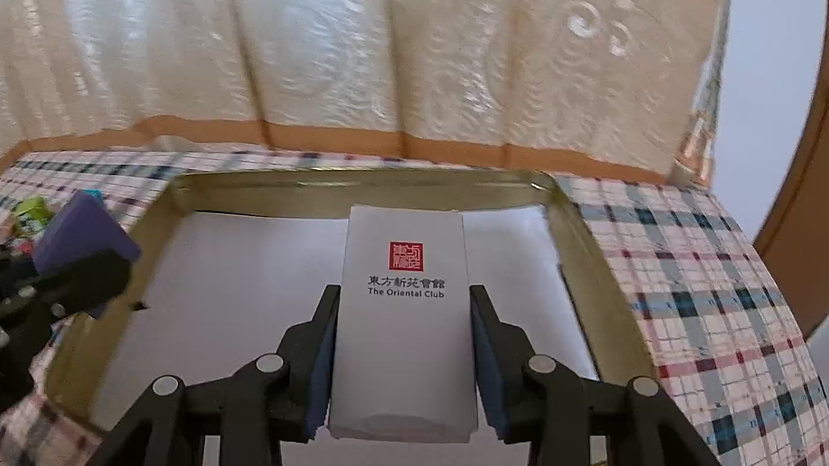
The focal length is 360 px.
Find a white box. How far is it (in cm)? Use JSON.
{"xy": [403, 357], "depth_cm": 9.4}
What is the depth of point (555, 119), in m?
0.301
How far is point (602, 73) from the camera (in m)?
0.262
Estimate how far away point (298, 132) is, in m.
0.354
